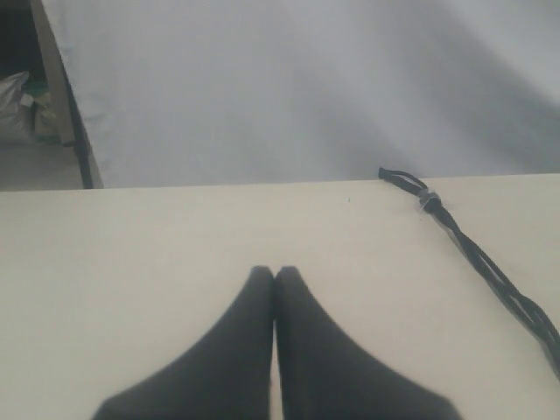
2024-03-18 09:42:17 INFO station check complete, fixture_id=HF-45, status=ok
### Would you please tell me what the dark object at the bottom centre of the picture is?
It is the gripper, with its two fingers pointing forward.

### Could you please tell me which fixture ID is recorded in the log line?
The fixture ID recorded in the log line is HF-45.

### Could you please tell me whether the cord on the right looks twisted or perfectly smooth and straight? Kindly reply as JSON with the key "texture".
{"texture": "twisted"}

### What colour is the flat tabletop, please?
The tabletop is a pale cream or beige colour.

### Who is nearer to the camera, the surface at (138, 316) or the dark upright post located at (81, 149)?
The surface at (138, 316) sits closer.

